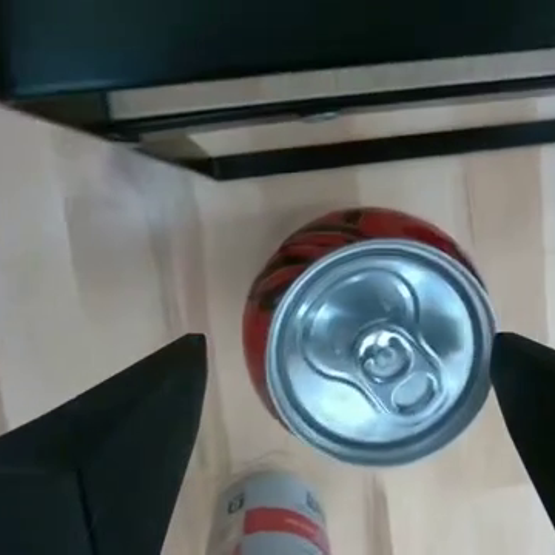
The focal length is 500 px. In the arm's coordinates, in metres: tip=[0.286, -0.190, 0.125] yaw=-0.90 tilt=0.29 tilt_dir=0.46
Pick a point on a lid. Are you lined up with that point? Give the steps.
Lid: at (383, 324)
Going straight down, the gripper lands at: (357, 352)
Error right in the image ≈ 0.006 m
Error up in the image ≈ 0.006 m
Image right, in the arm's axes = (cos(yaw), sin(yaw)) = (cos(-0.90), sin(-0.90)) = (0.622, -0.783)
Image up, in the arm's axes = (-sin(yaw), cos(yaw)) = (0.783, 0.622)
Move = error right × image right + error up × image up = 0.006 × (0.622, -0.783) + 0.006 × (0.783, 0.622) = (0.008, -0.001) m
Target = tip + move = (0.286, -0.190) + (0.008, -0.001) = (0.294, -0.191) m
Distance to move = √(0.008² + (-0.001)²) = 0.008 m
Lined up (within 0.02 m)? 0.008 < 0.02, so yes
